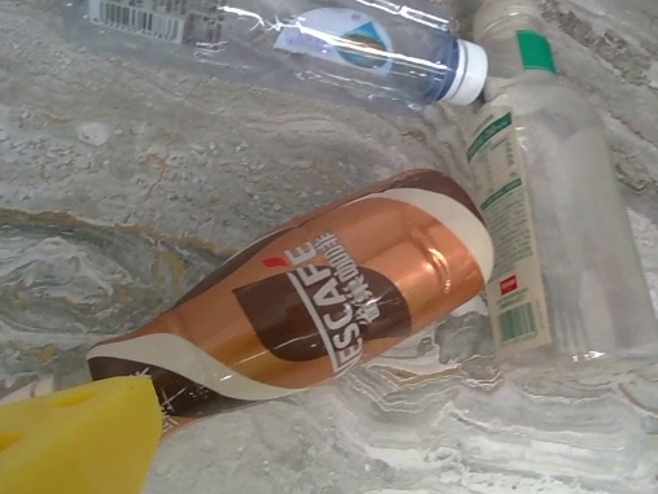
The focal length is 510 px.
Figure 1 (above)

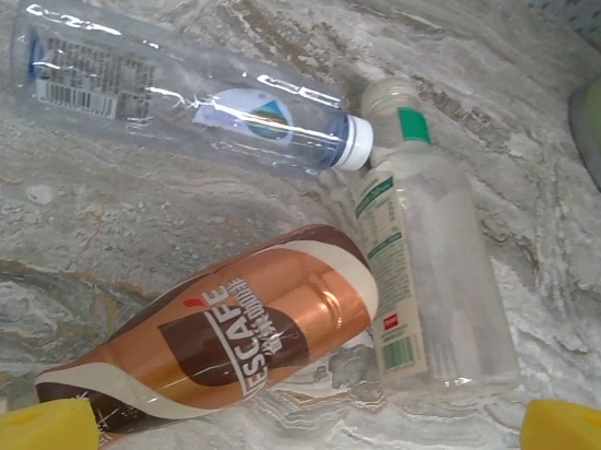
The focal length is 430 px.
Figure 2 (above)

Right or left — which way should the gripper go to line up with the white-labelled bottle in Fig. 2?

Right.

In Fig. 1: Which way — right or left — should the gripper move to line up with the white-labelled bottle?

Right.

